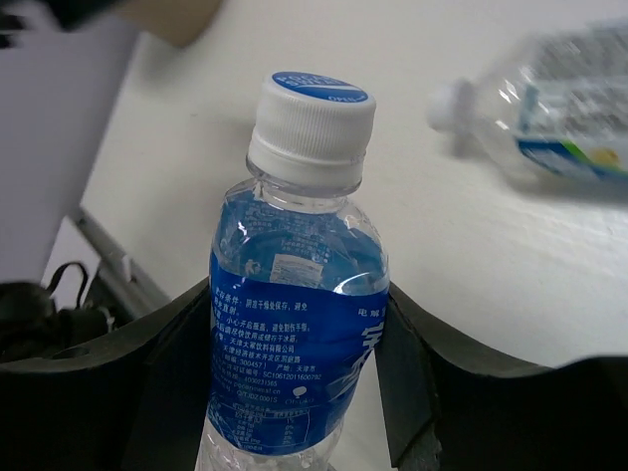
Q: Camera-to-spot at pixel <284, 393> range, in cm? Answer in JSON.
A: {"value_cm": 11}
Q: Camera-to-spot at pixel <22, 26> range, in cm? Answer in JSON.
A: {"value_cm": 24}
Q: Camera-to-spot at pixel <113, 235> range, in cm? Answer in JSON.
A: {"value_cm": 58}
Q: Camera-to-spot at pixel <182, 225> range, in cm? Answer in JSON.
A: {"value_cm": 47}
Q: Camera-to-spot at pixel <454, 73> range, in cm? Answer in JSON.
A: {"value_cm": 29}
Q: Camera-to-spot at pixel <343, 372> range, in cm? Answer in JSON.
A: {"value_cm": 11}
